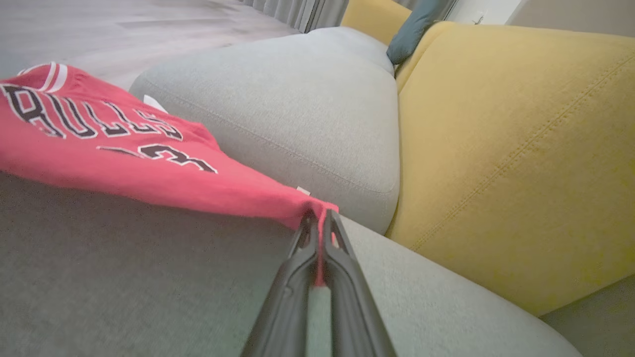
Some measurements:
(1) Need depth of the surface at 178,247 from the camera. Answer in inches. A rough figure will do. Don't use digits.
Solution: Seven inches.
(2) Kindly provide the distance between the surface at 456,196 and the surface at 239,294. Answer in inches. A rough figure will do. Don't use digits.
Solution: Thirteen inches.
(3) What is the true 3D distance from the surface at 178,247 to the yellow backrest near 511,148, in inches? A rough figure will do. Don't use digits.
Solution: Fifteen inches.
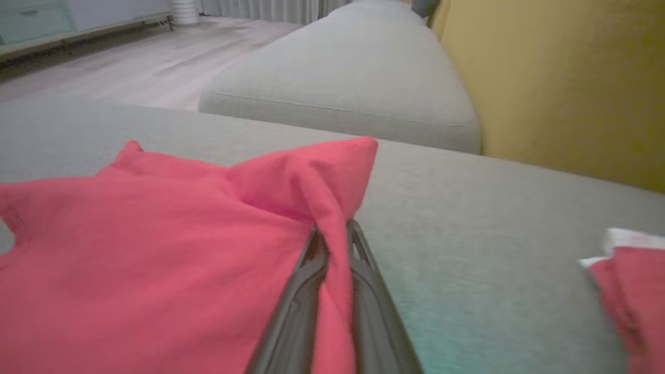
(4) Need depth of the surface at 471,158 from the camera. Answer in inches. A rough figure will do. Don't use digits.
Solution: Eleven inches.
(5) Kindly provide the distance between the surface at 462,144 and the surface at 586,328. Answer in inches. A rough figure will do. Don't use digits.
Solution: Fifteen inches.
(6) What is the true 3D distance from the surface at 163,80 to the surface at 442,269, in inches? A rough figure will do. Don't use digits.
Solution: Seventy-one inches.
